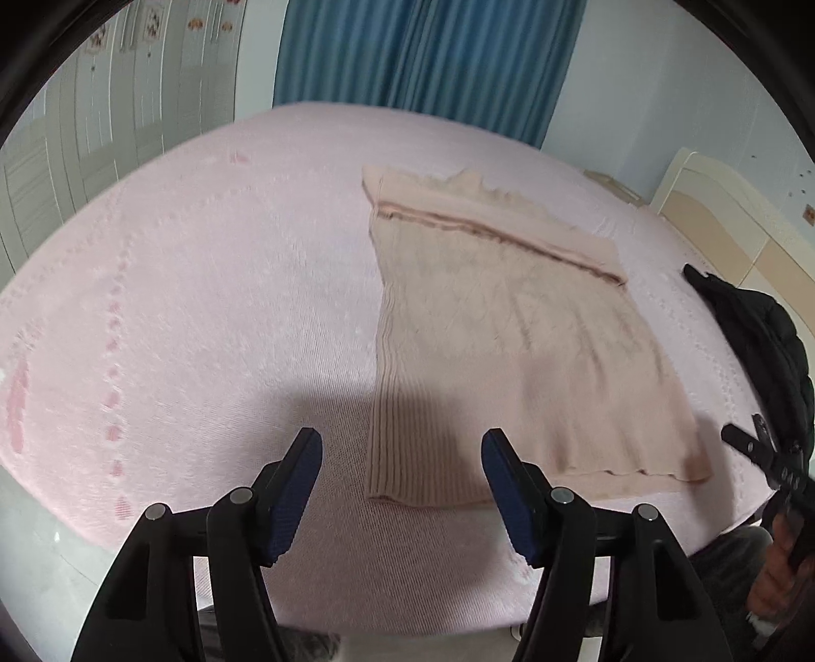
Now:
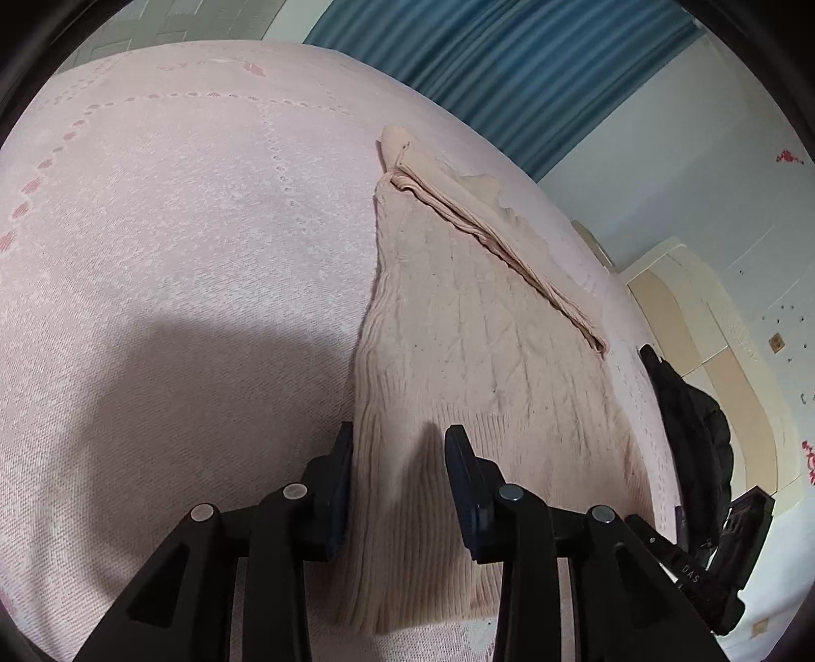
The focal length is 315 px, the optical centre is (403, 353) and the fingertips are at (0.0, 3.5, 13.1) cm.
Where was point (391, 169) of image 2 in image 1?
[376, 203]
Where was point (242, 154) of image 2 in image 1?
[259, 239]
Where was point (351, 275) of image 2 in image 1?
[362, 297]
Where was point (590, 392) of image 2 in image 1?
[609, 324]
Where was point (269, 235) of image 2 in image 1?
[295, 292]
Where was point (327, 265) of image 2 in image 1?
[341, 297]
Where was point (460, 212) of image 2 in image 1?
[441, 216]
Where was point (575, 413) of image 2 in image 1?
[594, 347]
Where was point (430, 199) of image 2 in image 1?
[413, 215]
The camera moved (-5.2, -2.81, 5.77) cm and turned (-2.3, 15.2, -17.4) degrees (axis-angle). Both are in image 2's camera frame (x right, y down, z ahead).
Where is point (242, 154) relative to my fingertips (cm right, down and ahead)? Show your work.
Same point in image 1: (259, 239)
Lens distortion: too large to triangulate
Depth by eye ≈ 17.2 cm
Right of the camera ≈ -11.6 cm
Down from the camera ≈ -14.5 cm
Offset = (right, down, depth) − fingertips = (-11.6, -14.5, 17.2) − (0.0, 3.5, 13.1) = (-11.6, -18.0, 4.1) cm
Between the fingers? no
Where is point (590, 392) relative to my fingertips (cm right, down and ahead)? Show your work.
Same point in image 1: (609, 324)
Lens distortion: large, but it mostly cancels out here
Corrected for the turn = (609, 324) rotated by (2.3, -15.2, 17.4) degrees = (507, 359)
Parallax in x = 507 − 590 = -83 px
Pixels from centre = 507 − 403 = 104 px
Depth = (focal length × move right − pixels from centre × move ahead) / parallax = (315 × (-5.2) − 104 × 5.77) / (-83) = (-1638 − 600.08) / (-83) = -2238.08 / (-83) = 27.0 cm
Right of the camera ≈ 18.5 cm
Down from the camera ≈ 3.9 cm
Offset = (right, down, depth) − fingertips = (18.5, 3.9, 27.0) − (0.0, 3.5, 13.1) = (18.5, 0.4, 13.9) cm
Between the fingers? no
